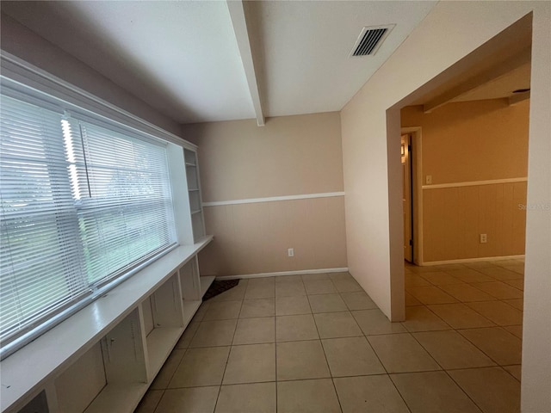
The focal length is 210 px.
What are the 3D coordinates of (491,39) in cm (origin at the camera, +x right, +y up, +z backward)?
(101, 78, -97)

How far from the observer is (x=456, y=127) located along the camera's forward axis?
3037 mm

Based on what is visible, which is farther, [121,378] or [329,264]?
[329,264]

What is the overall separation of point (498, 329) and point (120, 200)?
3.49m

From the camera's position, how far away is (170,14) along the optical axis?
1.15 meters

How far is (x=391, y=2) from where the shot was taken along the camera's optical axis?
3.84 feet

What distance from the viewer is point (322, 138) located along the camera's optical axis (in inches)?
122

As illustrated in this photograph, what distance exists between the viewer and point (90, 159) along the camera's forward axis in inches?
58.8

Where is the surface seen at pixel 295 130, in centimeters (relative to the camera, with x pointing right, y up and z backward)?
(30, 113, -309)

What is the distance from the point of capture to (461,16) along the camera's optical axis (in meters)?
1.09

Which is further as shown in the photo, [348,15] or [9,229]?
[348,15]

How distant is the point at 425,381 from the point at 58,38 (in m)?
3.21

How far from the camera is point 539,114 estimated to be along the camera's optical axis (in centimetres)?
79

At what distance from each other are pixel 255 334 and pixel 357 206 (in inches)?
74.3

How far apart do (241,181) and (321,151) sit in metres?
1.29

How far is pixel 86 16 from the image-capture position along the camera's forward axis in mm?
1114

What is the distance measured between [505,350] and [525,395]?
1024 millimetres

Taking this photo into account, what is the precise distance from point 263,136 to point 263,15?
1883 mm

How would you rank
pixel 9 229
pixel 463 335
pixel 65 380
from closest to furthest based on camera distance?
pixel 9 229
pixel 65 380
pixel 463 335

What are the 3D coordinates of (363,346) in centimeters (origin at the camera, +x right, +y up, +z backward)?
(75, -119, -177)

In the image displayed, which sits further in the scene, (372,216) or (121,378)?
(372,216)

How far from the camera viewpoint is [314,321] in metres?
2.13

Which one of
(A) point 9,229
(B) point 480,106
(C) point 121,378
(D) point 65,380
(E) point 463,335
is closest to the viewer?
(A) point 9,229
